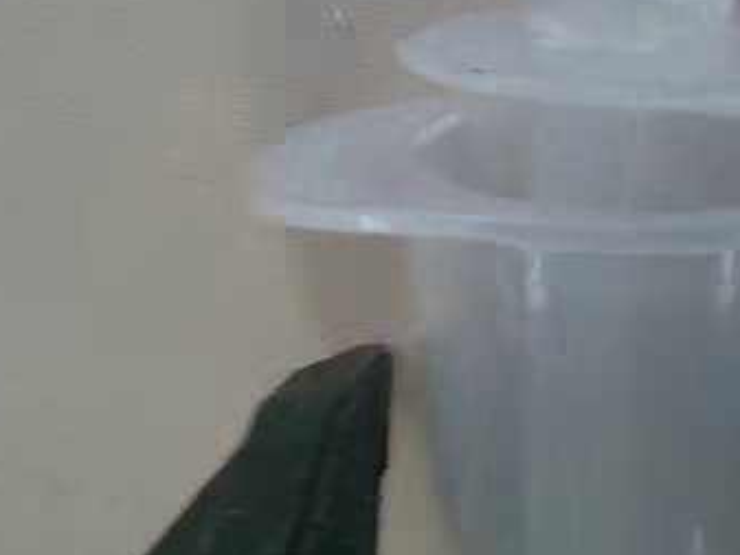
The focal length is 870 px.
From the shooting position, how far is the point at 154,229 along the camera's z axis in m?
0.11

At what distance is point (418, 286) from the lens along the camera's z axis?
9.4 cm

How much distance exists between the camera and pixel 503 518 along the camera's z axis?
0.09 metres

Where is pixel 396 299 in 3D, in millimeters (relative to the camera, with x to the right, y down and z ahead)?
(3, 2, 95)

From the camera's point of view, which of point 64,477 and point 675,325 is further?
point 64,477

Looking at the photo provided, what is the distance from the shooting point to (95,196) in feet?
0.35

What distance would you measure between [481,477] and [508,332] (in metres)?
0.02

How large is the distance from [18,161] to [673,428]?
0.08m

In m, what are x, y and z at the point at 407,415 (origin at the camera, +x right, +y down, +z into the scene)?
(0.005, 0.016, 0.101)

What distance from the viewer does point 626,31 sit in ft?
0.26

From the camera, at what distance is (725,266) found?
2.60 inches

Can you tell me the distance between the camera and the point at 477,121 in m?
0.09

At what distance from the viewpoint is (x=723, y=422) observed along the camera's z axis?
0.07 metres

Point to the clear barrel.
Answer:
(631, 455)

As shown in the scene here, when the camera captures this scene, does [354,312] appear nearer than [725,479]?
No

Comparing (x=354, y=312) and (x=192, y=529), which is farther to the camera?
(x=354, y=312)
